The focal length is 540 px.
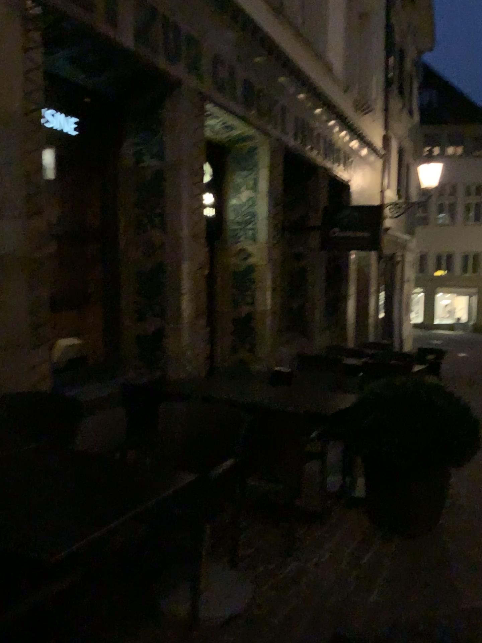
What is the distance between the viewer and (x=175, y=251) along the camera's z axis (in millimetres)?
4203

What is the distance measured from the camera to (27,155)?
9.25 ft

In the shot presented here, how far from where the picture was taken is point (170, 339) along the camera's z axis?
14.0 ft

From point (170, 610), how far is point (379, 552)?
128 cm

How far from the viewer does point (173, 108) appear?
4152 millimetres

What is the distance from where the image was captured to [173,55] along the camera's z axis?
4.16 metres

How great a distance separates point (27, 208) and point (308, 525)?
241 centimetres

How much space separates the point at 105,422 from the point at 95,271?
4.36ft

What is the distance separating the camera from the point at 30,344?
296cm

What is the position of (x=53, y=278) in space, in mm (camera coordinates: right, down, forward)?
(-1558, -296, 4457)

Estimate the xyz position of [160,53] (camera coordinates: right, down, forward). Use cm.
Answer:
(-59, -194, 397)

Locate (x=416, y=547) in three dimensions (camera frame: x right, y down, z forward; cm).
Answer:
(99, 130, 299)

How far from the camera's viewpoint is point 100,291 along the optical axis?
4512 millimetres

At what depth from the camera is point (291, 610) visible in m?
2.34

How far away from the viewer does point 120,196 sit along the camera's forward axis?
169 inches
